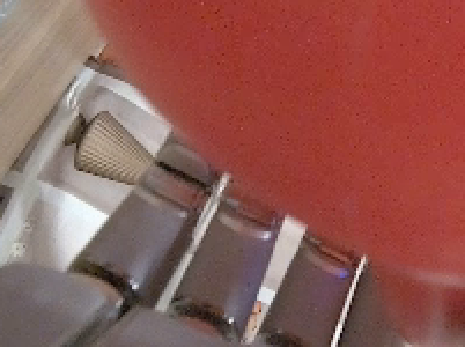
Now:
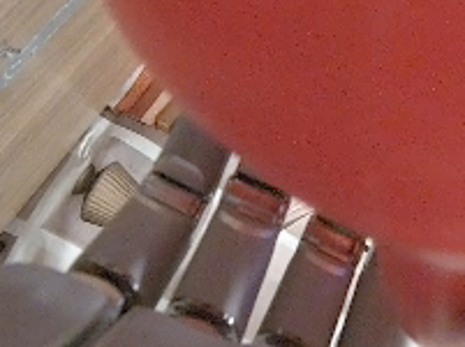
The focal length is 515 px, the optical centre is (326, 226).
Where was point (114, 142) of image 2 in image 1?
[102, 91]
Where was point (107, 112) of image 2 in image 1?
[91, 61]
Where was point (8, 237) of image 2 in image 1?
[4, 189]
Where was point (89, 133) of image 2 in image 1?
[75, 82]
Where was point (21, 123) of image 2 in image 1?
[14, 67]
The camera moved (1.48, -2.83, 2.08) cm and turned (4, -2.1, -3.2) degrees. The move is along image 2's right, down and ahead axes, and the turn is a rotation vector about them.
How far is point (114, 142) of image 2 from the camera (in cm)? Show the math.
Match in image 1: (102, 91)
Lens distortion: small, but non-square pixels can throw off triangulation
Depth by eye: about 64.2 cm
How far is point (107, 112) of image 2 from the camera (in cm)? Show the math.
Match in image 1: (91, 61)
Lens distortion: small, but non-square pixels can throw off triangulation
Depth by eye: about 64.9 cm
